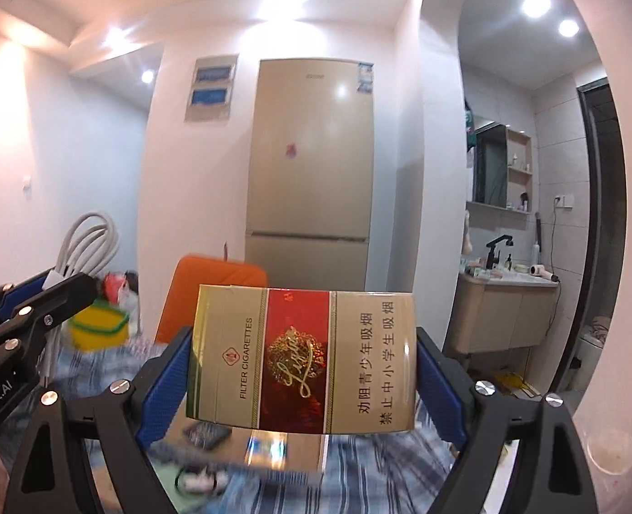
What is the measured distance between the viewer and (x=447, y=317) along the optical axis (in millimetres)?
1289

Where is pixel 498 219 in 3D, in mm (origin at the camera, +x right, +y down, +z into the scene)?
(1286, -257, 1647)

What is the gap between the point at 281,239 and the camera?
3.786 ft

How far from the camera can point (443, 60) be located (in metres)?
1.096

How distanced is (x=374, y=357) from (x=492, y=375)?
2.303 metres

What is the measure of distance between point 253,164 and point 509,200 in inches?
67.58

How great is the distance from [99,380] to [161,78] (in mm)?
2068

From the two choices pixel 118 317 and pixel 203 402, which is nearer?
pixel 203 402

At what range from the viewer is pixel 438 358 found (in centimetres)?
8.8

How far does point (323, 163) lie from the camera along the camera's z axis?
111.2 centimetres

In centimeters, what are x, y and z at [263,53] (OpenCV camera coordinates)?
(-33.7, -137.5, 149.5)

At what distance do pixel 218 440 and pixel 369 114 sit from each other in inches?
48.01

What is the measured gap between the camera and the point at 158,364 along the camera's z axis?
3.11 inches

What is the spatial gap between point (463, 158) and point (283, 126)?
878 mm

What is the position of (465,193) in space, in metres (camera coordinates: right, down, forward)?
(0.734, -0.304, 1.203)

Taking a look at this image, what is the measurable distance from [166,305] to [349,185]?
2.730 ft

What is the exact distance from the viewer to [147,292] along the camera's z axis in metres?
1.736

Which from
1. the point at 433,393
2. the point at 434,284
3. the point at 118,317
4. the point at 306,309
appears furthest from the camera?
the point at 434,284

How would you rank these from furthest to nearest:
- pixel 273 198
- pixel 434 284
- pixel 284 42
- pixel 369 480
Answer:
pixel 284 42
pixel 434 284
pixel 273 198
pixel 369 480

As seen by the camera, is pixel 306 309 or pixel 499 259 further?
pixel 499 259

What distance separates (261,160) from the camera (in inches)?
43.66

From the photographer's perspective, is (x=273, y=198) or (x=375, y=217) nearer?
(x=273, y=198)

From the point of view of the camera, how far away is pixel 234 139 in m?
1.588
